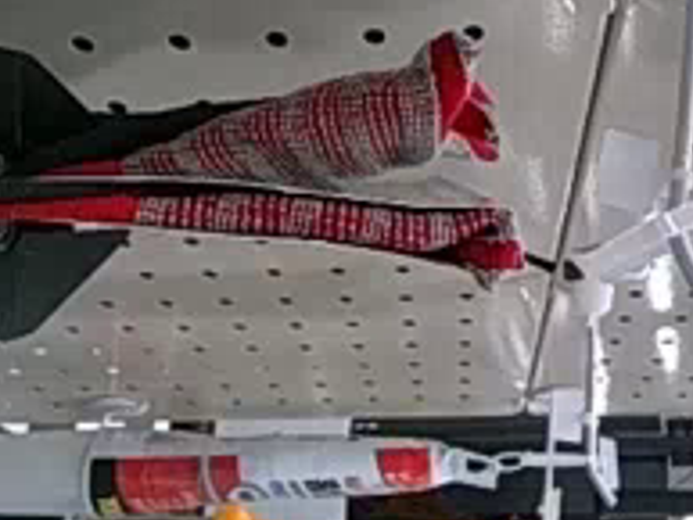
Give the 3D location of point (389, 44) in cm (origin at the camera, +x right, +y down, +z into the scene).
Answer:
(1.3, -6.5, 23.0)

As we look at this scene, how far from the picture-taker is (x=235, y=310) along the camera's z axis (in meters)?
0.40

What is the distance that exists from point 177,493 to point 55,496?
0.05m

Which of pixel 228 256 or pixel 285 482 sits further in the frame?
pixel 228 256

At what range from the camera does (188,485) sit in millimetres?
307

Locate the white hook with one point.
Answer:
(680,245)

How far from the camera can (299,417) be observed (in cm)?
53.9

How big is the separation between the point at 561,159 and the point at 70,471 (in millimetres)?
218

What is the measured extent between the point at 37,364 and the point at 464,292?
10.02 inches

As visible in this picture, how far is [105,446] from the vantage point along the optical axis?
31.5cm

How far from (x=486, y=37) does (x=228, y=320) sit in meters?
0.23

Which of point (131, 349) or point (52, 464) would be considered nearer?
point (52, 464)

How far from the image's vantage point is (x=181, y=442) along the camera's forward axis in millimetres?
312

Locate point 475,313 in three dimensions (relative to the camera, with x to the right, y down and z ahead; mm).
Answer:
(65, 27, 389)

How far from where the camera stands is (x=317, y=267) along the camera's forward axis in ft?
1.16

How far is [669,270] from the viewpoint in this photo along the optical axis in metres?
0.34

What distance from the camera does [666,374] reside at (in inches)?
17.93

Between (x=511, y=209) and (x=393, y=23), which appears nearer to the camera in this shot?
(x=393, y=23)
